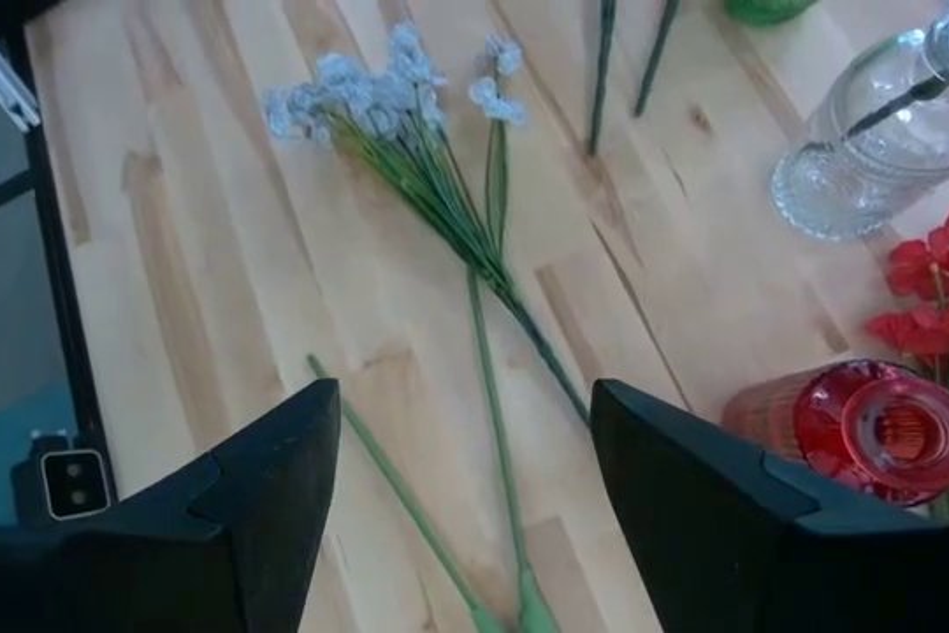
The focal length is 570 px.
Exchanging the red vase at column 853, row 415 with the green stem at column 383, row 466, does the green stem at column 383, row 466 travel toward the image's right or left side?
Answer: right
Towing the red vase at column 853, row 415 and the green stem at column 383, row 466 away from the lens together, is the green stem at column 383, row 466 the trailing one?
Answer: no
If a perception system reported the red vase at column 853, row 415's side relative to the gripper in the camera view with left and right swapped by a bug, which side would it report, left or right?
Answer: left
